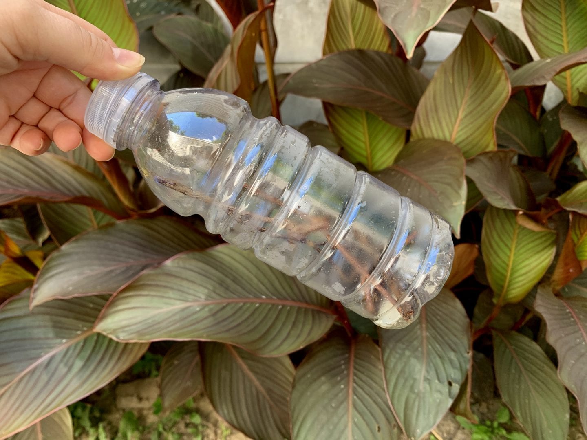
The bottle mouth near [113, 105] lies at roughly 284 mm from the camera.
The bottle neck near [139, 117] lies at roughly 304 mm from the camera.
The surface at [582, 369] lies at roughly 333 mm from the camera.
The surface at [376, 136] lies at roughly 439 mm from the camera.
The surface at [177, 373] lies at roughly 424 mm from the camera.
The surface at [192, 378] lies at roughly 423 mm from the camera.
